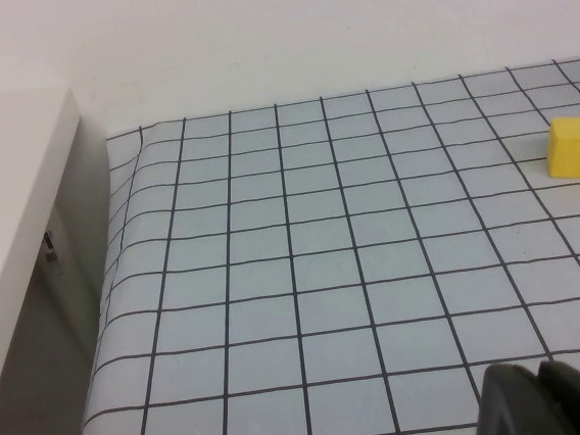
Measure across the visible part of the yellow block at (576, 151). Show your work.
True size ~ 5.3 cm
Edges: (576, 117), (576, 177)
Apparent size = 177 - 117 = 60 px
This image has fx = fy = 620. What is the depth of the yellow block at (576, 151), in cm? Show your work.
Distance from the camera = focal length * true size / apparent size = 620 * 5.3 / 60 = 54.8 cm
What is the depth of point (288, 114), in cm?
73.4
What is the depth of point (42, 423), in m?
1.050
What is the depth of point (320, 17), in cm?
69.7
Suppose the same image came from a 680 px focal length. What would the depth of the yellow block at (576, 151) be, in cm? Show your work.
Distance from the camera = focal length * true size / apparent size = 680 * 5.3 / 60 = 60.1 cm
